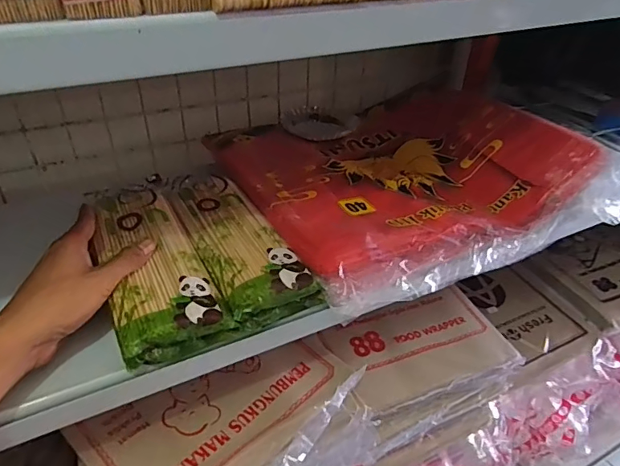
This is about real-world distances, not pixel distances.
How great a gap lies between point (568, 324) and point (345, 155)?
53.3cm

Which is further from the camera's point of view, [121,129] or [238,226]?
[121,129]

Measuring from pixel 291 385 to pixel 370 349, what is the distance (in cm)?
15.6

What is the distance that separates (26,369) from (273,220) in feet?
0.810

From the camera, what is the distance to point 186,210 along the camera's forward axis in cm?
48.8

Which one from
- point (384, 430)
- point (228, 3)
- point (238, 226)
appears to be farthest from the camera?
point (384, 430)

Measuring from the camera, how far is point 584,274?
915 millimetres

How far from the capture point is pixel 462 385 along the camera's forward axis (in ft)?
2.068

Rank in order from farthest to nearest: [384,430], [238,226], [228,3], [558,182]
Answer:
[384,430]
[558,182]
[238,226]
[228,3]

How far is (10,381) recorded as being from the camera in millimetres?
324

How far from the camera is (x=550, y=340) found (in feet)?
2.612

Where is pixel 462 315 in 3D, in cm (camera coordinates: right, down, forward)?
(23.3, 12.5, 70.3)

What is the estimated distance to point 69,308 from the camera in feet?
1.145

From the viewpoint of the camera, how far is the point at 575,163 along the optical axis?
529 mm

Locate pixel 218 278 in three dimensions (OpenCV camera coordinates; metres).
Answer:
(-0.082, 0.041, 0.414)

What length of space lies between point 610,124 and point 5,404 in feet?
2.578

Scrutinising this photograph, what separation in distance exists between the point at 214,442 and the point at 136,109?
42.9cm

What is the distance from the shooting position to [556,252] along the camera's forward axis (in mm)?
965

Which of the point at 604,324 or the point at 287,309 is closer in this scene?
the point at 287,309

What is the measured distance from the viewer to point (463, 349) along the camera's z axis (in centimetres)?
65.4

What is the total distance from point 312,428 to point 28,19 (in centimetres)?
43.0

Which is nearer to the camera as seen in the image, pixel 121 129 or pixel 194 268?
pixel 194 268

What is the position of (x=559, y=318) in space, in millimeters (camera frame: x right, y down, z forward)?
(449, 154, 831)
